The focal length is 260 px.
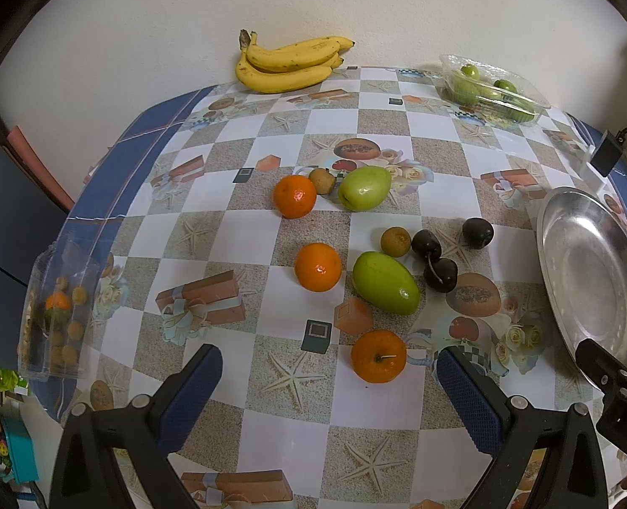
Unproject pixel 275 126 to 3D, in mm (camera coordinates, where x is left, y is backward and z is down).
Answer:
(54, -327, -178)

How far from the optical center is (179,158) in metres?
0.338

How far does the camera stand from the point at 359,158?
27.5 centimetres

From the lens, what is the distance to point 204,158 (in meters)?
0.322

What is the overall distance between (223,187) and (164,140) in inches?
9.05

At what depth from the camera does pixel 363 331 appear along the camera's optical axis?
0.186 metres

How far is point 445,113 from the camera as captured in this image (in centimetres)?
30.2

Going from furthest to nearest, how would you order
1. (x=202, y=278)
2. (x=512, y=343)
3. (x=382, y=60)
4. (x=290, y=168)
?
(x=382, y=60) > (x=290, y=168) > (x=202, y=278) > (x=512, y=343)

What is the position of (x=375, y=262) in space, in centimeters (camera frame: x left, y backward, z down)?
(-4.3, -17.8, 0.5)

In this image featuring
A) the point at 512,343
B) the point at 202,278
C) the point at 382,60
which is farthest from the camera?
the point at 382,60

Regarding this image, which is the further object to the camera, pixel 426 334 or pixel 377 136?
pixel 377 136

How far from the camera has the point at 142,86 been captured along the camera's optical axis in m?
0.460

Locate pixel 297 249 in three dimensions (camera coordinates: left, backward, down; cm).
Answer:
(1.4, -23.0, -0.4)

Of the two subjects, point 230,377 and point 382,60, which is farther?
point 382,60

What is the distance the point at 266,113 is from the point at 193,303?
0.295m

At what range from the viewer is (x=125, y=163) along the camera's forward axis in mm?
386

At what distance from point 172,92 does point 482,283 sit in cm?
73.1

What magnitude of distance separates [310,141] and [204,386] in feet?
0.951

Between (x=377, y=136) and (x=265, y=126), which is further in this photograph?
(x=265, y=126)

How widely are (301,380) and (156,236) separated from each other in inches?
9.21

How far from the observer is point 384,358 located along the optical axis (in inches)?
5.86

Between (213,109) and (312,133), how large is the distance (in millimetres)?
234

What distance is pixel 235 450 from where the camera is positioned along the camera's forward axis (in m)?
0.153
